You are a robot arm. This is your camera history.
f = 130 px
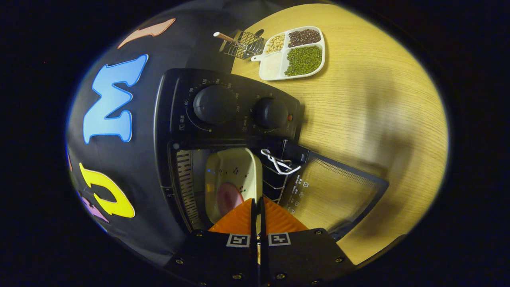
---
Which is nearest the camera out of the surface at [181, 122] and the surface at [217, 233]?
The surface at [217, 233]

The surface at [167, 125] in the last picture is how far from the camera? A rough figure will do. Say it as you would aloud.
Eighty millimetres

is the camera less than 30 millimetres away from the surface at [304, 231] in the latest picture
Nope

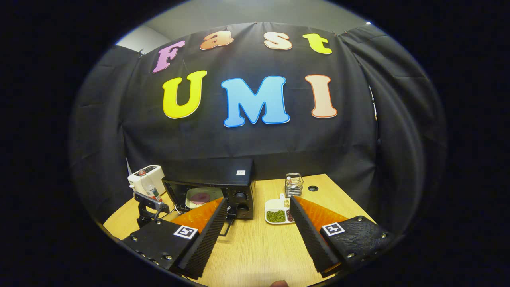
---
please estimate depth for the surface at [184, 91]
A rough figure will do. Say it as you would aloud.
Six hundred fifty-seven millimetres

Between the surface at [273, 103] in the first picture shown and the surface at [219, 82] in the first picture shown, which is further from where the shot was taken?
The surface at [273, 103] in the first picture shown

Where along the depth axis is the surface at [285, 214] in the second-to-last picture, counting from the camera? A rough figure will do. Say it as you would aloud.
Ninety-seven millimetres

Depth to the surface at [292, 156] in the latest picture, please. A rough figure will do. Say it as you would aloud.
Seven hundred millimetres

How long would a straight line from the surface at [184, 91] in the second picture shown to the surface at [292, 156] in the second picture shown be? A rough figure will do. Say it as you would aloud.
Eight hundred nineteen millimetres

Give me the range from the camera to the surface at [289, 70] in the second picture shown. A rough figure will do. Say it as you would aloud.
Six hundred five millimetres

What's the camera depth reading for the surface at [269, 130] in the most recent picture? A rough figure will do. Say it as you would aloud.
Six hundred eighty millimetres

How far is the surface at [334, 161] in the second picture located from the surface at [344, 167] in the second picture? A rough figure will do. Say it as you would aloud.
One hundred six millimetres

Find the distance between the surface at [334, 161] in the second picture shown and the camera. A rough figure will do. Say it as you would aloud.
Six hundred eighty-three millimetres

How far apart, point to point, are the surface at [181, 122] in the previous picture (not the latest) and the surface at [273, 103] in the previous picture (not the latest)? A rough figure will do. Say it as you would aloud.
Eighty-five millimetres

